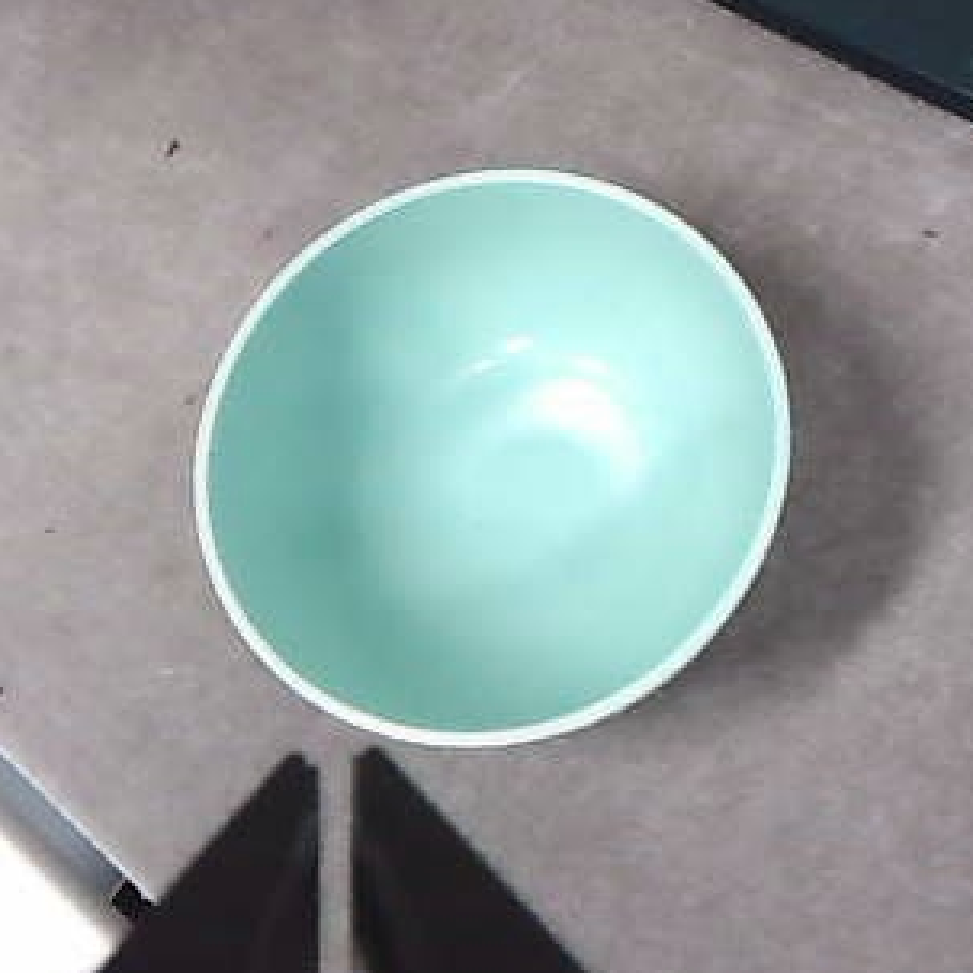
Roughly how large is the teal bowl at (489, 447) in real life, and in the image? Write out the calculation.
Actual size ~ 12.3 cm
Edge pixels: (197, 457), (788, 457)
Apparent size = 788 - 197 = 591 px
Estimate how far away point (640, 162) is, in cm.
35.4
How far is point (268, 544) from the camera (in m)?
0.32
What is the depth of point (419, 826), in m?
0.10
